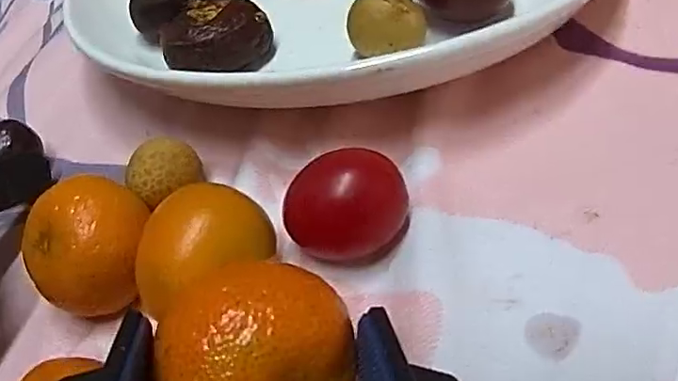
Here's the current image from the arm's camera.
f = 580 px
If the image were rotated 180 degrees, which side of the pale yellow round fruit near 161,174 would the red tomato near 345,202 be on, right or left? Left
The pale yellow round fruit near 161,174 would end up on which side, left or right, if the picture were turned through 180°? Right
If a loop walks image rows from top to bottom, which of the pale yellow round fruit near 161,174 or the large orange near 255,372 does it hit last? The large orange
To touch the pale yellow round fruit near 161,174, would the camera have to travel farther than the large orange near 255,372 is from it? Yes
